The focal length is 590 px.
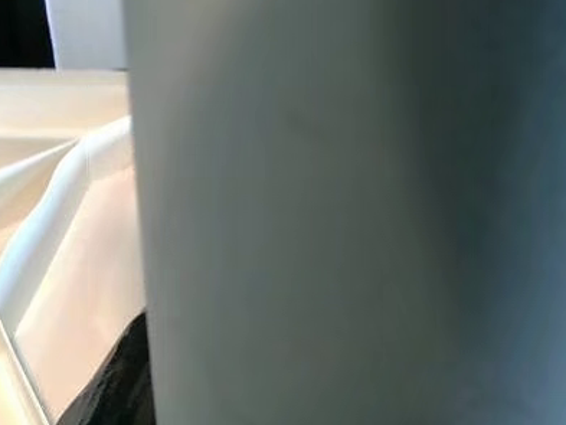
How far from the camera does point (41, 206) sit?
0.950ft

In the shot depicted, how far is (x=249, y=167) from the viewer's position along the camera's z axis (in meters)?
0.047

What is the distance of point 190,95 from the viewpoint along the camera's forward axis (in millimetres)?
47

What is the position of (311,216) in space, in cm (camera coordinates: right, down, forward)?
(0.2, 0.0, 4.7)

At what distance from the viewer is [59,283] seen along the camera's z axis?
9.34 inches

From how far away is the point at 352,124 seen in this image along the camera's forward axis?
0.044 metres

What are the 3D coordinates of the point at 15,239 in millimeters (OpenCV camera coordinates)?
(-121, 12, 261)

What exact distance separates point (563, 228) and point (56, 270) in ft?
0.766

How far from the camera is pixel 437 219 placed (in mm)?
46

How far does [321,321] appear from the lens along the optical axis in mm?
50

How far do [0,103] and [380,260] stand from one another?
42.9 cm

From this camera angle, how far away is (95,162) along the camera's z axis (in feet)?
1.141

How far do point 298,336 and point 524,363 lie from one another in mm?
20

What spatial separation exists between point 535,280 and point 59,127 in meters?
0.393

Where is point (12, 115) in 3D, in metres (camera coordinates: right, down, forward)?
(-0.187, -0.067, 0.402)

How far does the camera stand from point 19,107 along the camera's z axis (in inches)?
16.20
